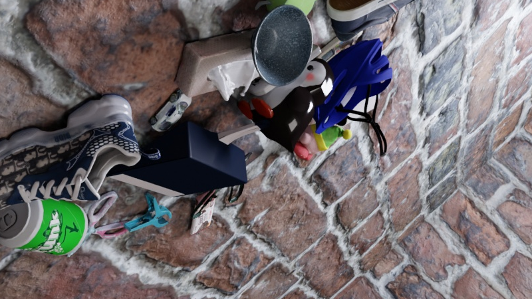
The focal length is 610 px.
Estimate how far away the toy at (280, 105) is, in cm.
120.4
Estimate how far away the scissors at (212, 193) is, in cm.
136.3
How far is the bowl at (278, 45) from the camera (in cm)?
102.3
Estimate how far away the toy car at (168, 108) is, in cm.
105.7
